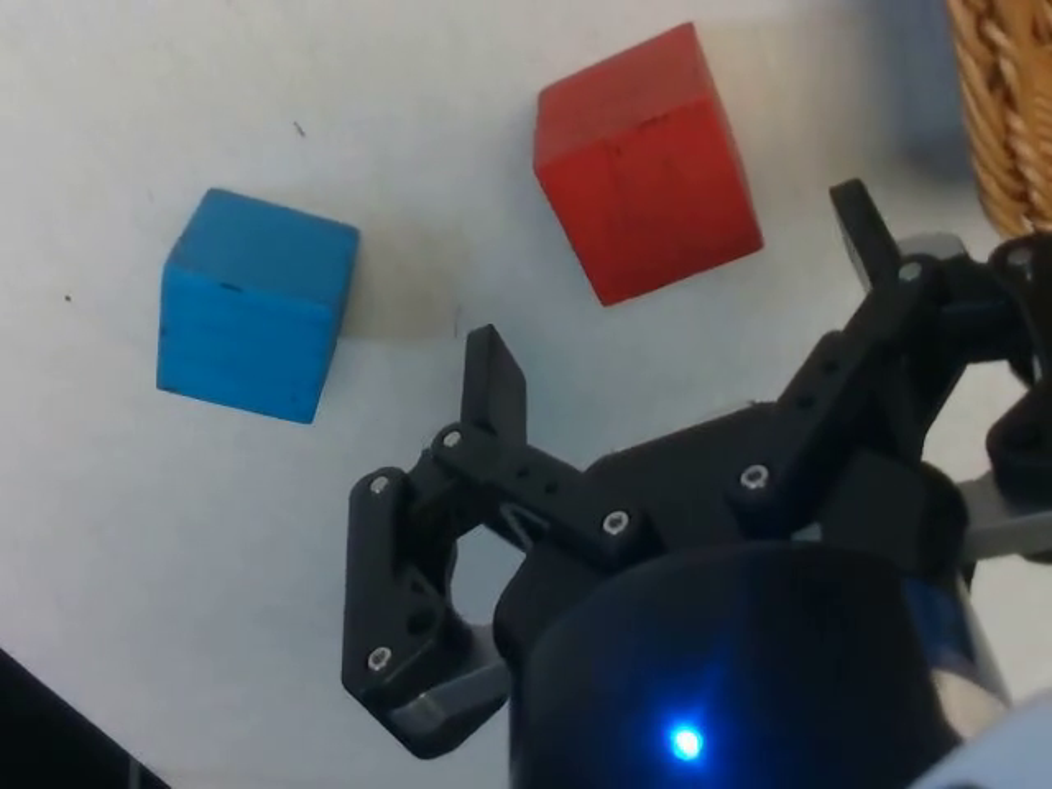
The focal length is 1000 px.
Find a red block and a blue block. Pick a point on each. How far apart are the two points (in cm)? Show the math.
Red block: pixel (636, 165), depth ~ 25.7 cm
Blue block: pixel (257, 272), depth ~ 29.8 cm
Difference across the image ~ 11.1 cm
Depth difference = 29.8 - 25.7 = 4.1 cm
Distance = sqrt(difference across the image**2 + depth difference**2) = sqrt(11.1**2 + 4.1**2) = 11.8 cm
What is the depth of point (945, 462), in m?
0.39
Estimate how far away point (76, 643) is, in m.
0.49
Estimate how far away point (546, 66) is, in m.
0.29
